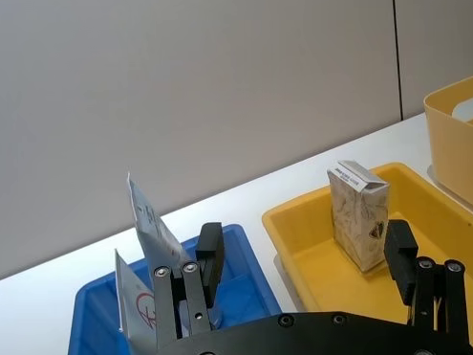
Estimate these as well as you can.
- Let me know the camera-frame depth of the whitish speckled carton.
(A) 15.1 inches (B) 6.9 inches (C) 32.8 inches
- A
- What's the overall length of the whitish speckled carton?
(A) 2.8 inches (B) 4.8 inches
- B
